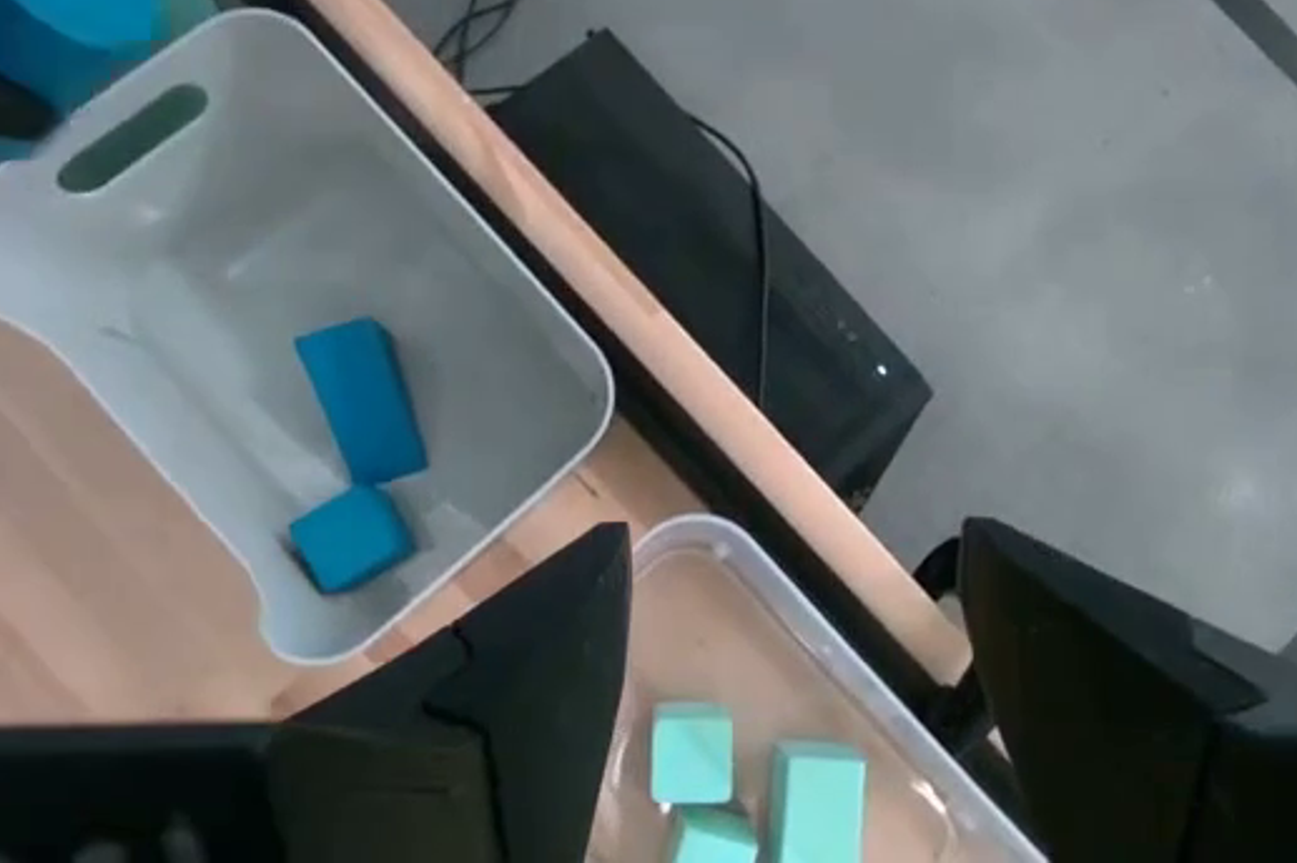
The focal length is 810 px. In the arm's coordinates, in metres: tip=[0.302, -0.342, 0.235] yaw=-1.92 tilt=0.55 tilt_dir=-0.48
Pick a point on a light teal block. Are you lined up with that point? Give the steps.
Light teal block: at (821, 771)
Going straight down, the gripper lands at: (707, 563)
Error right in the picture ≈ 0.041 m
Error up in the picture ≈ -0.078 m
Picture right, in the arm's axes = (cos(yaw), sin(yaw)) = (cos(-1.92), sin(-1.92)) = (-0.342, -0.940)
Picture up, in the arm's axes = (-sin(yaw), cos(yaw)) = (0.940, -0.342)
Move = error right × picture right + error up × picture up = 0.041 × (-0.342, -0.940) + (-0.078) × (0.940, -0.342) = (-0.087, -0.012) m
Target = tip + move = (0.302, -0.342) + (-0.087, -0.012) = (0.215, -0.354) m
Distance to move = √((-0.087)² + (-0.012)²) = 0.088 m
Lined up (within 0.02 m)? 0.088 ≥ 0.02, so no
